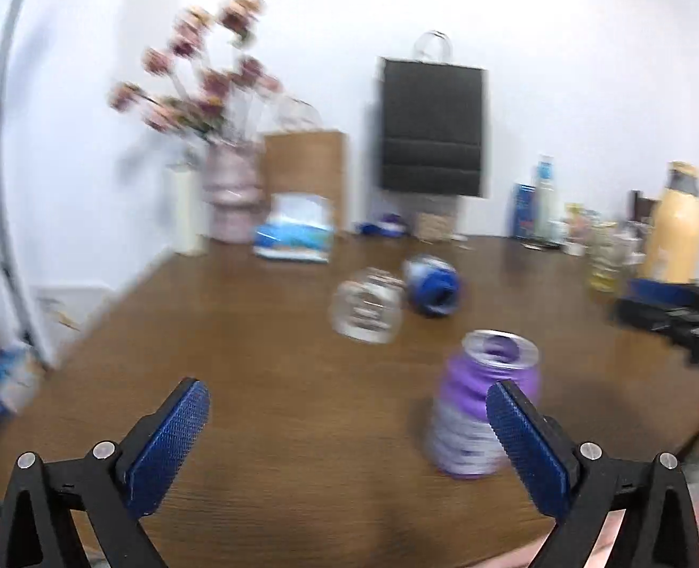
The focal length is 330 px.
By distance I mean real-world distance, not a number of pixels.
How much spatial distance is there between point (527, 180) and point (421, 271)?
0.676m

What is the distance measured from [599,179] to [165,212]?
1397 millimetres

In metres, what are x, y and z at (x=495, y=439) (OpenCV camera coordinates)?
(0.096, 0.102, 0.184)

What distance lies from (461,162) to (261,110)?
50.6cm

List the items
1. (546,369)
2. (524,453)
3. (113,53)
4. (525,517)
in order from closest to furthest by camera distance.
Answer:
(524,453), (525,517), (546,369), (113,53)

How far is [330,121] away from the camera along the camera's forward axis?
2.486ft

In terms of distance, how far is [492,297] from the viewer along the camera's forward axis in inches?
19.66

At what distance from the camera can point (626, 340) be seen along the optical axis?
0.364 meters

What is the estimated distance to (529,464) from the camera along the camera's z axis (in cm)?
7.3

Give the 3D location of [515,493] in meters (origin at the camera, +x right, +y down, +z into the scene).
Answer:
(0.120, 0.151, 0.180)

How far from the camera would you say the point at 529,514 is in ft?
0.524

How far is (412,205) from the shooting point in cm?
84.3

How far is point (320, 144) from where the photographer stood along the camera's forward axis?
73.5 centimetres

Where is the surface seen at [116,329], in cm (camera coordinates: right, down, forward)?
(-31.6, 6.2, 36.3)

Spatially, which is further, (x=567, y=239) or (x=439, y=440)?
(x=567, y=239)

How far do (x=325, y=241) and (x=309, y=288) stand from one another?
0.153 metres

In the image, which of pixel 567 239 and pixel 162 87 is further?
pixel 567 239

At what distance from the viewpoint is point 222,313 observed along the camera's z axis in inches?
16.69

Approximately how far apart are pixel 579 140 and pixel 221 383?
1164 millimetres

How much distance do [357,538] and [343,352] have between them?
0.213 m

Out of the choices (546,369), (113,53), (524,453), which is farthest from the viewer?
(113,53)

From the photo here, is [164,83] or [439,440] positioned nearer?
[439,440]

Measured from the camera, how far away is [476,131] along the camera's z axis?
66.5 cm
